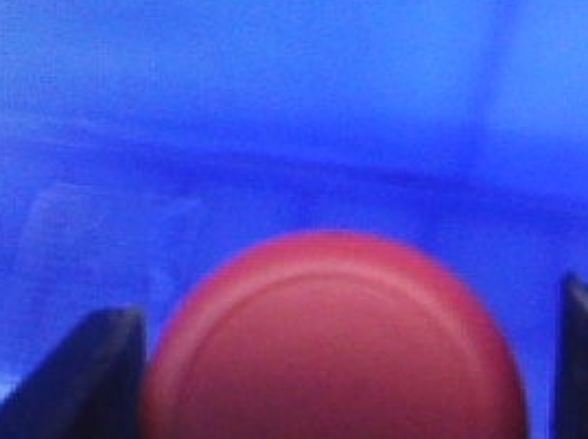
Looking through the camera, pixel (x=372, y=147) is about 167 mm away.
Looking through the camera, pixel (x=453, y=162) is about 168 mm away.
Looking through the camera, the red button at (x=333, y=424) is about 106 mm away.
